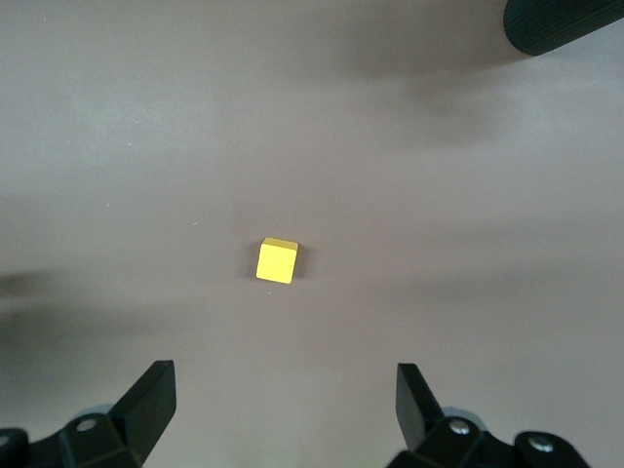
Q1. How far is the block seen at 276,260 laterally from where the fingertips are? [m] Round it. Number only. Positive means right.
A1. -0.04

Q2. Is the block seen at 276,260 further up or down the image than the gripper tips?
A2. Up

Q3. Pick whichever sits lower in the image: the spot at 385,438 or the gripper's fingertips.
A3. The spot at 385,438

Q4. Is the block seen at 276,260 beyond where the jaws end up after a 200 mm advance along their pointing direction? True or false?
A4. True

